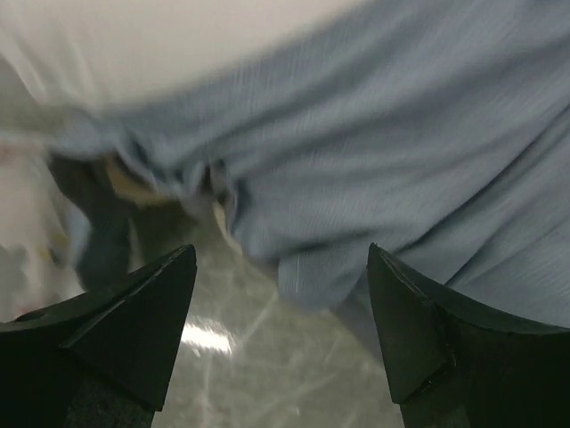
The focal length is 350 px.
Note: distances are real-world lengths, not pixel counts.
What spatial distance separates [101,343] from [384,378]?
1.038 feet

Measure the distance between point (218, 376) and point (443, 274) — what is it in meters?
0.254

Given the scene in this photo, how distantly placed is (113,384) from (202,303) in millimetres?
278

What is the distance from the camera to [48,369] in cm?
6.2

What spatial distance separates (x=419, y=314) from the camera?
87 millimetres

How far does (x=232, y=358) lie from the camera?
34.3cm

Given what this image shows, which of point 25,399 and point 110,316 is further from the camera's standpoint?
point 110,316

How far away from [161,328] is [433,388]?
0.082 m

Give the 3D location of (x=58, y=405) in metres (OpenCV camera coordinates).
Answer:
(-0.045, 0.037, 0.067)

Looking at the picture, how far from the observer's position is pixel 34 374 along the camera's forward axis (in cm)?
5.9

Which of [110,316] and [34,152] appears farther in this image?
[34,152]

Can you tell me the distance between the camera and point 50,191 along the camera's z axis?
30.1cm

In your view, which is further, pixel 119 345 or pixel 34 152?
pixel 34 152

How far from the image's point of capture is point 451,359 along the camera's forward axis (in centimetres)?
7.0

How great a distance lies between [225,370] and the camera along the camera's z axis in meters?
0.341

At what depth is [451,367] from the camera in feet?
0.232

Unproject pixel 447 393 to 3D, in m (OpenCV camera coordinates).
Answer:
(0.033, 0.038, 0.073)
